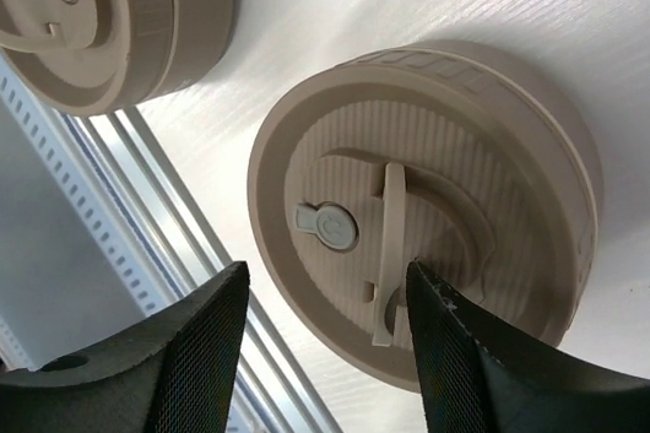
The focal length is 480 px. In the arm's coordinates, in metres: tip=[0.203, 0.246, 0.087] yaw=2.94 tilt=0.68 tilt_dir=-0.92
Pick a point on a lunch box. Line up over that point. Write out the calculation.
Lunch box: at (485, 128)
Spot straight below the gripper: (354, 243)
Gap right in the image ≈ 0.039 m
Gap up in the image ≈ 0.048 m
Image right, in the arm's axes = (cos(yaw), sin(yaw)) = (cos(2.94), sin(2.94)) = (-0.980, 0.200)
Image up, in the arm's axes = (-sin(yaw), cos(yaw)) = (-0.200, -0.980)
Move = gap right * image right + gap up * image up = 0.039 * (-0.980, 0.200) + 0.048 * (-0.200, -0.980) = (-0.048, -0.039) m
New position = tip + move = (0.203, 0.246) + (-0.048, -0.039) = (0.155, 0.207) m
Length of the move = sqrt((-0.048)^2 + (-0.039)^2) = 0.062 m
Already lined up (within 0.02 m)? 0.062 >= 0.02, so no
